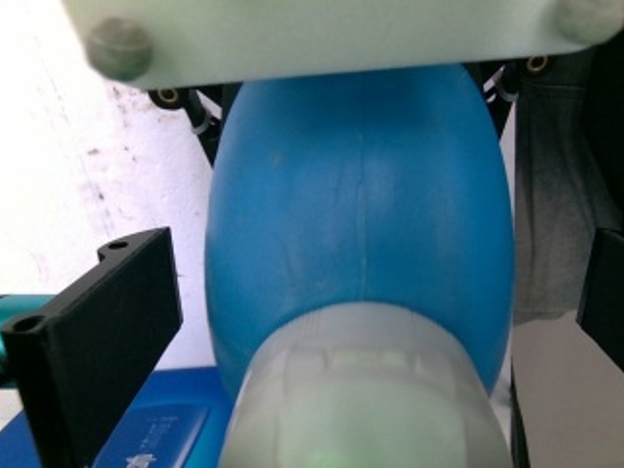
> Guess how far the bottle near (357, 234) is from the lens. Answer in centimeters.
About 8.7 cm from the camera.
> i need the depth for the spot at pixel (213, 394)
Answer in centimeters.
Approximately 32.7 cm.
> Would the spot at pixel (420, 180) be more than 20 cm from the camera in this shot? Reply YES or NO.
NO.
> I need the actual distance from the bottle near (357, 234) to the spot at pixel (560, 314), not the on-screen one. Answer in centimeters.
My estimate is 42.3 cm.
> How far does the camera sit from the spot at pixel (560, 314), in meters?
It's roughly 0.419 m from the lens.
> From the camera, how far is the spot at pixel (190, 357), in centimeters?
35.8 cm, roughly.
